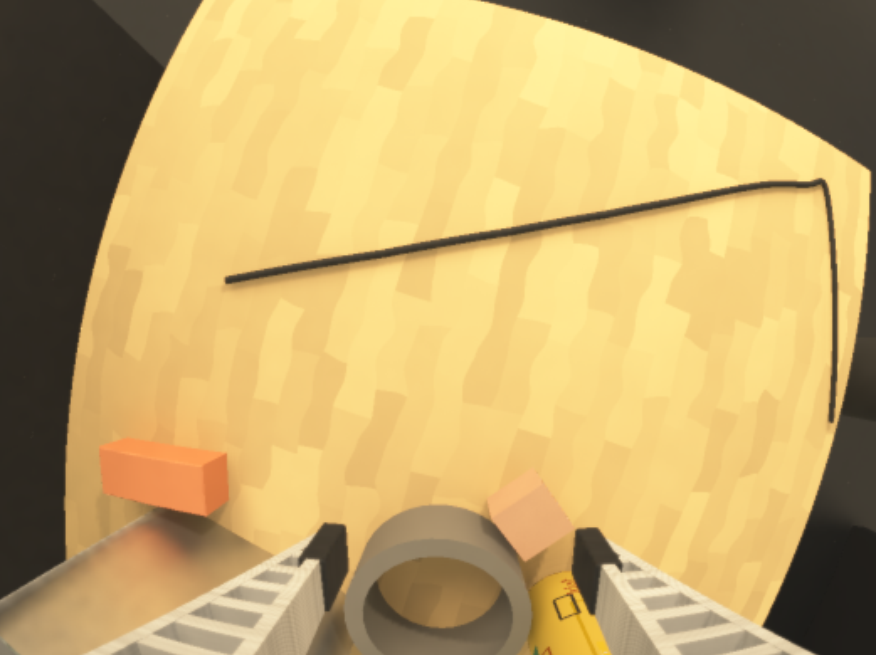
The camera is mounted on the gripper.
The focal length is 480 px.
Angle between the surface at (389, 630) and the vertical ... 0°
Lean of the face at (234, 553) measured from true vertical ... 0°
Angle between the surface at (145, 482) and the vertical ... 90°
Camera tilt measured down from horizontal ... 88°
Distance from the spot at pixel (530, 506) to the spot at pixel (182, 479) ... 18.8 centimeters
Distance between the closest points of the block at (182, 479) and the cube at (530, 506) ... 15.5 centimeters
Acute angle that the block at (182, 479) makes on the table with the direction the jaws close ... 2°
